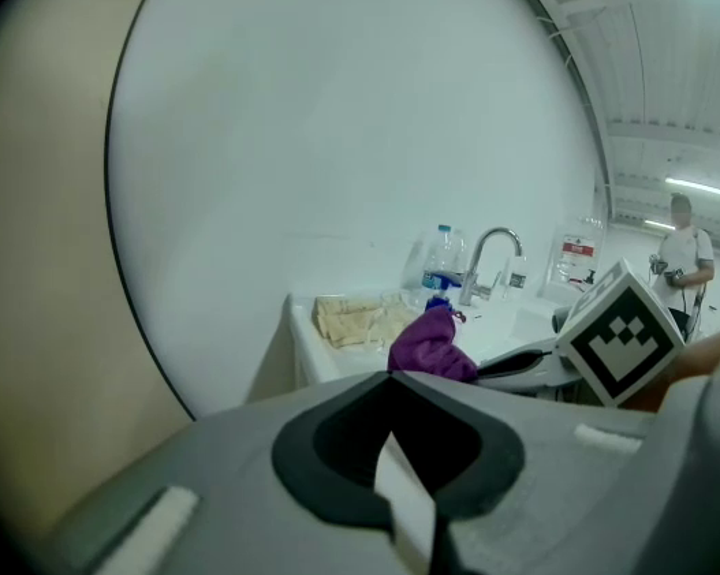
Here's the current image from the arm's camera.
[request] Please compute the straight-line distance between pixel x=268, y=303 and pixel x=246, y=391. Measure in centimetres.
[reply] About 23.9 cm.
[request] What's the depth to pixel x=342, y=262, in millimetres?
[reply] It's roughly 457 mm from the lens.
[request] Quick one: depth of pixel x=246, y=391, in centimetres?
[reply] 45.9 cm or so.
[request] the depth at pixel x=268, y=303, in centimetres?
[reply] Maybe 42.0 cm.
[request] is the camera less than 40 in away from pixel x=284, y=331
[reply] yes
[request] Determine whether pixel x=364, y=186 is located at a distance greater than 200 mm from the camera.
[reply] yes
